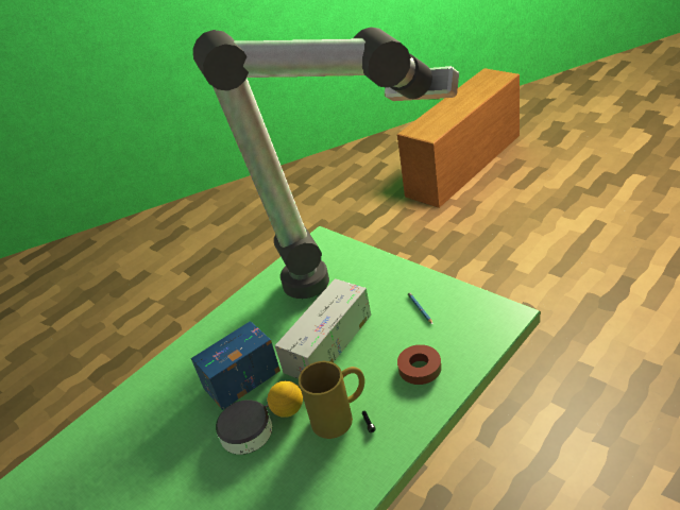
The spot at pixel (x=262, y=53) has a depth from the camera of 104.3 cm.
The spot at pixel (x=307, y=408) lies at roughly 104.5 cm from the camera.
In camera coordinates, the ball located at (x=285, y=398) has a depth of 108.0 cm.
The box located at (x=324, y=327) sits 116.5 cm from the camera.
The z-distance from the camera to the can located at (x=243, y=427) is 106.7 cm.
